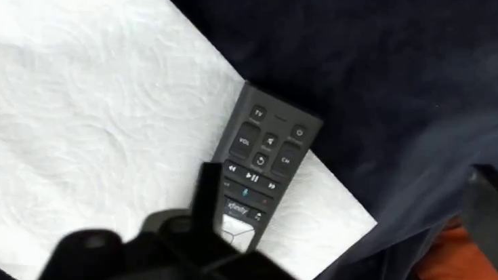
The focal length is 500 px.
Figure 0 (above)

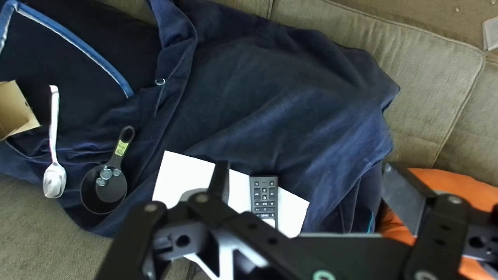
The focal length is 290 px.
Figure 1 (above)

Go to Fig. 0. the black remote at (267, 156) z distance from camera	29.4 centimetres
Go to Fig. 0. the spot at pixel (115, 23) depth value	28.0 centimetres
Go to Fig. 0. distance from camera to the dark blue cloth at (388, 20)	30.8 centimetres
